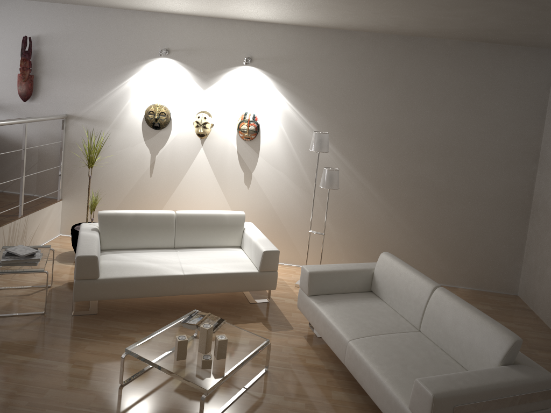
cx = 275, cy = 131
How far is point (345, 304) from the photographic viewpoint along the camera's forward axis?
150 inches

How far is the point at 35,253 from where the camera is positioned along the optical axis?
402cm

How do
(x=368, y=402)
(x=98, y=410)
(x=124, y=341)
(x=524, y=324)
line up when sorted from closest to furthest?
(x=98, y=410) < (x=368, y=402) < (x=124, y=341) < (x=524, y=324)

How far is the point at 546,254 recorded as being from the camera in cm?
487

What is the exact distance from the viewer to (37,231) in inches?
209

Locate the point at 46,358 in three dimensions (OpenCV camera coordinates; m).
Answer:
(-1.63, 1.62, 3.36)

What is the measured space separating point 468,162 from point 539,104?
3.23 ft

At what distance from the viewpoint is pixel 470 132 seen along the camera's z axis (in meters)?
5.29

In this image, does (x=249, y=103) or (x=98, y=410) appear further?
(x=249, y=103)

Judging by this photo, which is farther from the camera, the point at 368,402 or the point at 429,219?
the point at 429,219

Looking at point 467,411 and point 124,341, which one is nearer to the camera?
point 467,411

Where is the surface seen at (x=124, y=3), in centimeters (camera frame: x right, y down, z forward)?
(-161, -136, 502)

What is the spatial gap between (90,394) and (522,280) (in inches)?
181

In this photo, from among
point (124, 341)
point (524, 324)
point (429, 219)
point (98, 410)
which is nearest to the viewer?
point (98, 410)

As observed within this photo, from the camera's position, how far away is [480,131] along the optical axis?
528 centimetres

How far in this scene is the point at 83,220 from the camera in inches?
227

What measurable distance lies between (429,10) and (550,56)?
91.8 inches

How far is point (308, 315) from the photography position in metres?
3.89

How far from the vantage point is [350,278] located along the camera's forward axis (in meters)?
4.07

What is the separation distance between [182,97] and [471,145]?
132 inches

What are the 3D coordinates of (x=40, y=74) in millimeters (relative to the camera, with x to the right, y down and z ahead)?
(-2828, -681, 5659)

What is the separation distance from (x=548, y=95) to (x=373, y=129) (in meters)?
1.92

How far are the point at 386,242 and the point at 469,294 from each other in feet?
3.45
